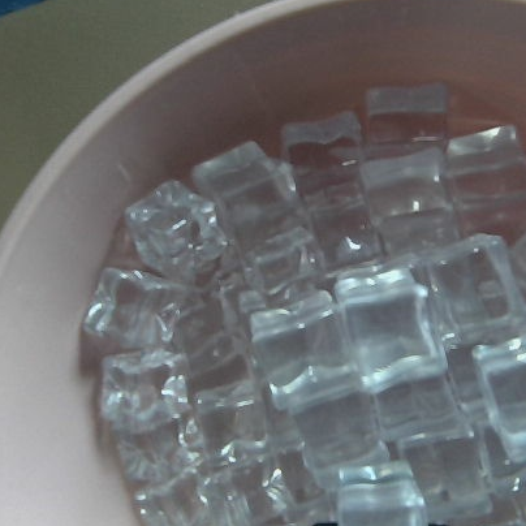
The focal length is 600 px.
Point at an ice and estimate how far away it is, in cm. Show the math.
Pixel: (382, 512)
Edge pixels: (337, 506), (423, 506)
Apparent size = 423 − 337 = 86 px
Physical size ≈ 1.9 cm
Distance = focal length × physical size ÷ apparent size = 600 × 1.9 ÷ 86 = 13.3 cm
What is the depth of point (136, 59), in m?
0.22
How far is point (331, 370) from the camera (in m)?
0.17
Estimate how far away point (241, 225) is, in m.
0.17
